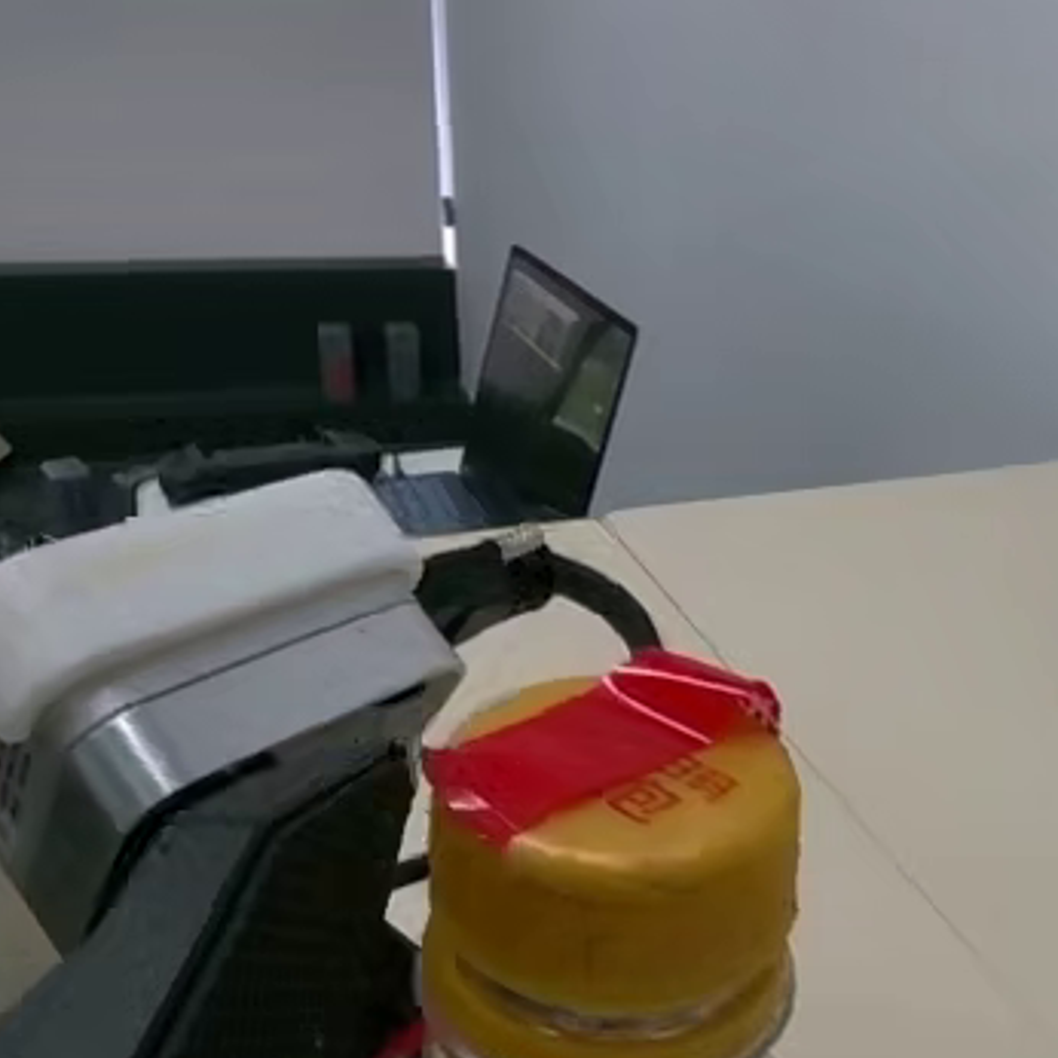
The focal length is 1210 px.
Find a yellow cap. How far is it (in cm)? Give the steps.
Pixel: (603, 952)
Edges: (432, 899), (792, 917)
Span in the image = sqrt((792 - 432)^2 + (917 - 899)^2) = 360 px
Physical span ≈ 2.7 cm
Depth = focal length * physical span / span in the image = 1210 * 2.7 / 360 = 9.1 cm
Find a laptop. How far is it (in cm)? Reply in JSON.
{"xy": [564, 344], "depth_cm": 89.4}
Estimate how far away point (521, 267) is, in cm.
93.8
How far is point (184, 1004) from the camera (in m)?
0.063
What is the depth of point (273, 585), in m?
0.119
